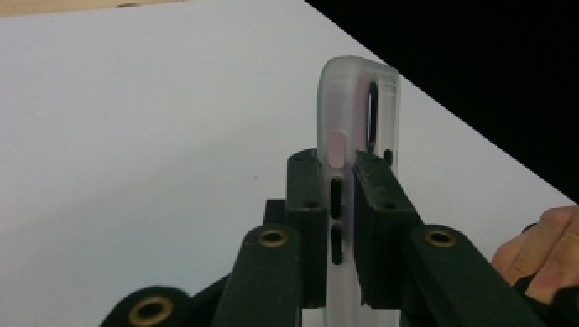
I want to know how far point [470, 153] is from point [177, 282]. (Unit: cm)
35.0 cm.
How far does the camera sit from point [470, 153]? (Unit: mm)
417 mm.
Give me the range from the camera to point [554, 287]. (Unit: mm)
119 mm.
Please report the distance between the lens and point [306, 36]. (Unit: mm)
481 mm.
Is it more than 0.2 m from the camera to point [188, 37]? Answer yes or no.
Yes.
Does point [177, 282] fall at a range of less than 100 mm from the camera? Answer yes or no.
No.
